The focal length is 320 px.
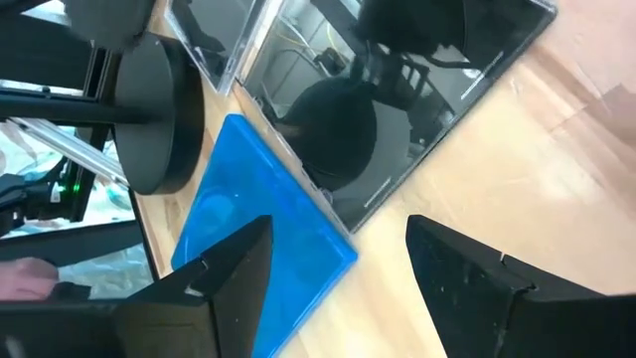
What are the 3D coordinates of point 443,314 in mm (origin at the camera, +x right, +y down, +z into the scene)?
(33, 35, 83)

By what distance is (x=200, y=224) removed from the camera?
280mm

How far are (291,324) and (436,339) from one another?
9.4cm

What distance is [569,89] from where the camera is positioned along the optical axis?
0.111 m

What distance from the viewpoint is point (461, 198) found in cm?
13.8

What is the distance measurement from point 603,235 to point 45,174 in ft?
2.403

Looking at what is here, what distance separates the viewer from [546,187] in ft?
0.385

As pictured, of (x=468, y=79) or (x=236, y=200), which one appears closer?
(x=468, y=79)

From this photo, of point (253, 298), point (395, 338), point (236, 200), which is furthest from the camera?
point (236, 200)

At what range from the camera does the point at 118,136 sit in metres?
0.356

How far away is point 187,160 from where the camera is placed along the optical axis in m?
0.285

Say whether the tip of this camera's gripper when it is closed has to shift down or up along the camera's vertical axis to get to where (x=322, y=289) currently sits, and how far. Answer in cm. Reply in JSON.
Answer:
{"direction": "down", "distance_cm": 4.5}

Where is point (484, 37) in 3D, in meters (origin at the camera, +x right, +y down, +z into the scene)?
(0.067, -0.057, 0.128)

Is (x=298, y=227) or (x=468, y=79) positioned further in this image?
(x=298, y=227)

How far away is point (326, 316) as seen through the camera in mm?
195

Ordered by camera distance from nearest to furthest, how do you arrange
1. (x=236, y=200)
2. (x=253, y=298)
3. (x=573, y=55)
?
(x=253, y=298), (x=573, y=55), (x=236, y=200)

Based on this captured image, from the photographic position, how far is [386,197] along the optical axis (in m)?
0.163

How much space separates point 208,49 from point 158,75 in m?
0.055

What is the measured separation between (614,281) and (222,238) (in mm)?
233

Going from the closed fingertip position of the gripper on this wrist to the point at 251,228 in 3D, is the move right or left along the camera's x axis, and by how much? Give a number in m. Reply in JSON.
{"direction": "left", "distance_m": 0.030}

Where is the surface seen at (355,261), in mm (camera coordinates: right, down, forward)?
(21, 44, 176)

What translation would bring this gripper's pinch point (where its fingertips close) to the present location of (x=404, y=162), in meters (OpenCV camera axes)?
(0.032, -0.027, 0.045)

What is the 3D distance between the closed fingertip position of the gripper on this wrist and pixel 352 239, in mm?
71

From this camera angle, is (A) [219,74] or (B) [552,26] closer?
(B) [552,26]

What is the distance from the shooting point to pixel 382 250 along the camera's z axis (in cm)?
16.6

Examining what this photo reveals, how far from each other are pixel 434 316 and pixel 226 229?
7.72 inches

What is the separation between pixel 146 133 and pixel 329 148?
0.207 m
